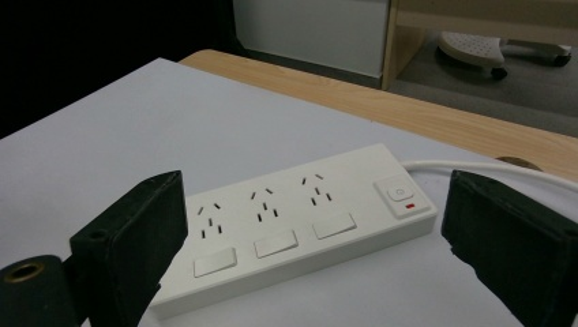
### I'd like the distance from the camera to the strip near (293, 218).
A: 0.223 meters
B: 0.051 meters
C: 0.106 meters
A

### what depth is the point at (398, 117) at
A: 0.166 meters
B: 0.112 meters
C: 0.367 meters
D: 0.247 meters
C

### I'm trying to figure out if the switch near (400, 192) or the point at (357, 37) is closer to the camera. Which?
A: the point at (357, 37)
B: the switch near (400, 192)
B

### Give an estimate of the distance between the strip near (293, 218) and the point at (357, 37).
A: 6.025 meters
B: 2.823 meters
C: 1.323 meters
C

